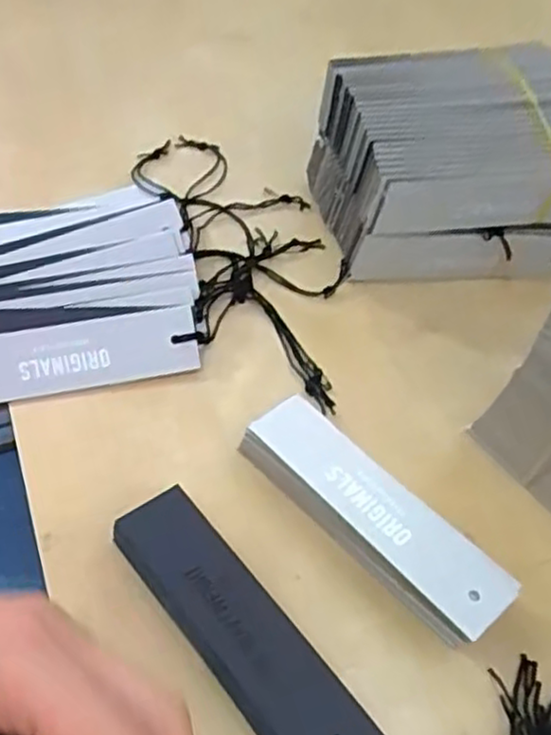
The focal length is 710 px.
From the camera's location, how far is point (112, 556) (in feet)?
0.94

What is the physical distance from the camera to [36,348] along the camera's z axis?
1.095 feet

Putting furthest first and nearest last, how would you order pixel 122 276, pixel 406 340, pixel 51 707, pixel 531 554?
pixel 406 340
pixel 122 276
pixel 531 554
pixel 51 707

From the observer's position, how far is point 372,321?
0.41 meters

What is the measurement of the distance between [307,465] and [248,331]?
101mm

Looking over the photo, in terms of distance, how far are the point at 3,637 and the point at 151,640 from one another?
11.3cm

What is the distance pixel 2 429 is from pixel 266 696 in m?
0.93

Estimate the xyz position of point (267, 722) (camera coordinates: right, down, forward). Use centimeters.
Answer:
(-0.3, 12.8, 24.1)

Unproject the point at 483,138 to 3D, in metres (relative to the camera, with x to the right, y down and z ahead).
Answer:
(0.098, -0.107, 0.385)

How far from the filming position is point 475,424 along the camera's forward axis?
0.36 m

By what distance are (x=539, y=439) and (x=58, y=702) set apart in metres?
0.24

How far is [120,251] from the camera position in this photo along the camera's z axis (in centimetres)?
37.4

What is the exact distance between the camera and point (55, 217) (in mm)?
386

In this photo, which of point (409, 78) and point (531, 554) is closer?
point (531, 554)

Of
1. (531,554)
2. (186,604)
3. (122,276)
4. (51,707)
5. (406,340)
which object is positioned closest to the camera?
(51,707)

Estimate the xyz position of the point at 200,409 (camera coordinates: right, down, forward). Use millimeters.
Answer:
(-38, 21, 344)

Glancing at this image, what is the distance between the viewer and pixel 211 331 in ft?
1.24

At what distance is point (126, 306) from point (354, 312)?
128 millimetres

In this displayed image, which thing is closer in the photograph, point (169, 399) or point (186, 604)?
point (186, 604)

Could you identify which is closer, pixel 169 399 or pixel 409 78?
pixel 169 399

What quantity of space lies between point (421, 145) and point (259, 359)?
0.13 m

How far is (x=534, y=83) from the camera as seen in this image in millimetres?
415

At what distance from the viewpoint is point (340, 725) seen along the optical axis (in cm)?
24.0
